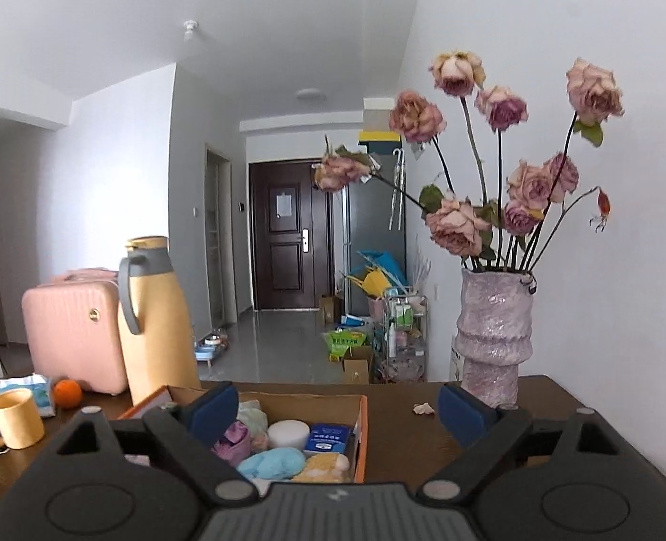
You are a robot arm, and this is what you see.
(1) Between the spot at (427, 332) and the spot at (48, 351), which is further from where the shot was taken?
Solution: spot at (427, 332)
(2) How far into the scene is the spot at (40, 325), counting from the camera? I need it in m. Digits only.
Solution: 0.57
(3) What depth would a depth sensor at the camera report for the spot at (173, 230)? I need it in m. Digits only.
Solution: 2.83
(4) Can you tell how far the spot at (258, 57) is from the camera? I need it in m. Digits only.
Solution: 2.71
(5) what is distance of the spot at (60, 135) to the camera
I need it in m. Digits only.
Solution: 2.69
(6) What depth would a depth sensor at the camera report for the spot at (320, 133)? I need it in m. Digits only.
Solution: 4.69
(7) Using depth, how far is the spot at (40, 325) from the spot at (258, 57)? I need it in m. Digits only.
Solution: 2.95
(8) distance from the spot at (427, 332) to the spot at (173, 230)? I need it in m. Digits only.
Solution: 2.21
